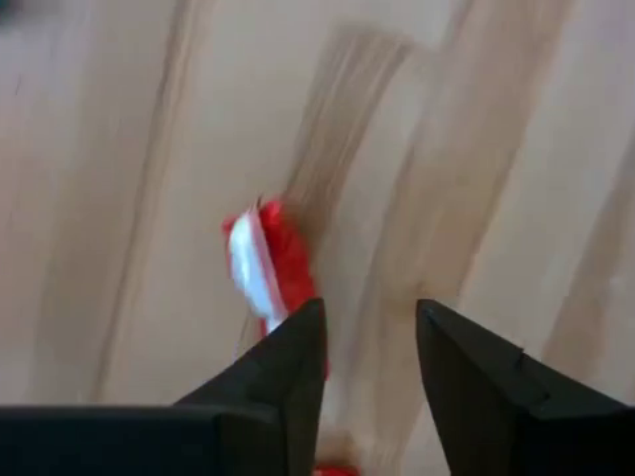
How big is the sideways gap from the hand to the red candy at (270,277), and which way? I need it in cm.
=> About 3 centimeters left, I think.
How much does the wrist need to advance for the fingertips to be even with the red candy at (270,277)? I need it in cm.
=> Roughly 5 centimeters ahead of the tips.
